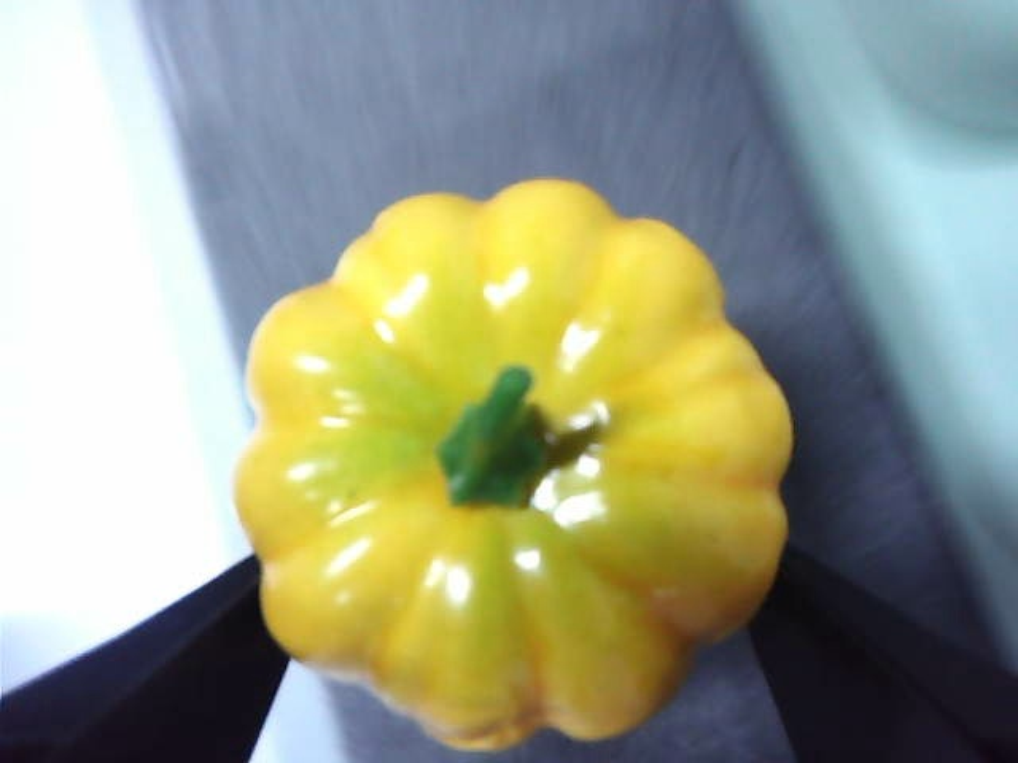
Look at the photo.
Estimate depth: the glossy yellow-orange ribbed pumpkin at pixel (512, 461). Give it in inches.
3.6 in.
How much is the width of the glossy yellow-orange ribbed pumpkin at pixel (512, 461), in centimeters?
7.6 cm.
